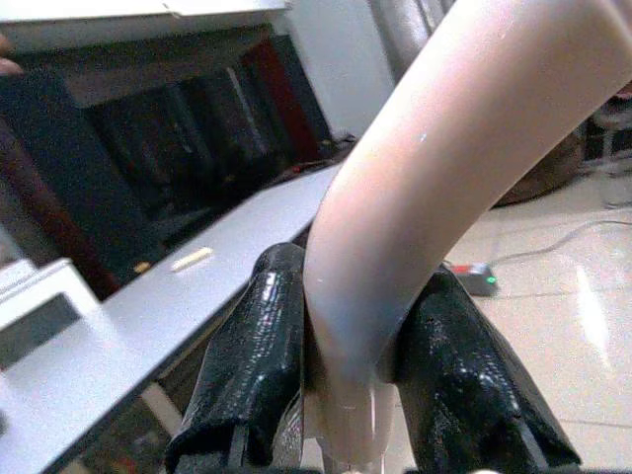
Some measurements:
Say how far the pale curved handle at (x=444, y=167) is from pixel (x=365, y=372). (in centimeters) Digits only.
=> 4.0
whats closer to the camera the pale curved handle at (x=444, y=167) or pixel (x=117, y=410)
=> pale curved handle at (x=444, y=167)
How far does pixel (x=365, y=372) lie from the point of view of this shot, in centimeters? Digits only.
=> 7.3
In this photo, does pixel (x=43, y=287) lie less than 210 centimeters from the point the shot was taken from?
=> yes
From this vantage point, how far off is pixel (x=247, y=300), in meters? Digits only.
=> 0.066
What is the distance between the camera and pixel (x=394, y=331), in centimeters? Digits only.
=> 6.9
